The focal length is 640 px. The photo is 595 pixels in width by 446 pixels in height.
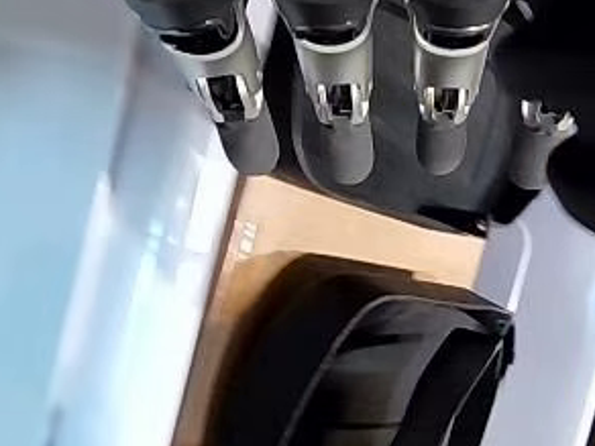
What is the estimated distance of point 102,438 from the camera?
0.549ft

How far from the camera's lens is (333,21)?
0.134 metres

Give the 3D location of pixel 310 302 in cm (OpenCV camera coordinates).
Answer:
(0.6, 3.6, 28.2)

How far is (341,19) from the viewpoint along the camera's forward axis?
0.135 metres

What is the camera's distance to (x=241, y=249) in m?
0.290

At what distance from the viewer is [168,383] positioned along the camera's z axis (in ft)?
0.566

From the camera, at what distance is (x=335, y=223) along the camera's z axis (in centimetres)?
32.9

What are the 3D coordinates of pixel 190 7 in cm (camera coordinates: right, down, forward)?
(-1.6, -3.4, 10.8)

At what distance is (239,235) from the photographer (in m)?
0.287

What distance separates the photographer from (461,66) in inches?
5.63

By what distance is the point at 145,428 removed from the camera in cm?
17.0
